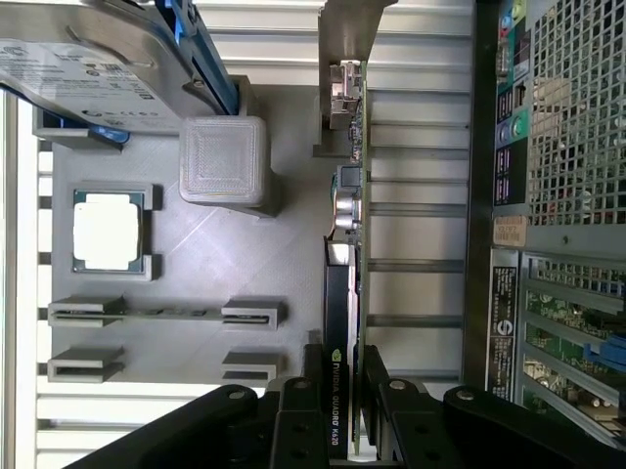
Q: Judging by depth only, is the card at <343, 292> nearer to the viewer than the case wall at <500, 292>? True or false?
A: True
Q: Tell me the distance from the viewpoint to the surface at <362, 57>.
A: 15.9 centimeters
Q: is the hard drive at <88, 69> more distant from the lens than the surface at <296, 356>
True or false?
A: False
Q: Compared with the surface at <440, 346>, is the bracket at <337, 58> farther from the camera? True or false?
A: False
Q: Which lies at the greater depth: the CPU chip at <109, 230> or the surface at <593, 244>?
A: The CPU chip at <109, 230>
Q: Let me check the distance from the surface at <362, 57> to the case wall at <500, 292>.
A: 17.7 centimeters
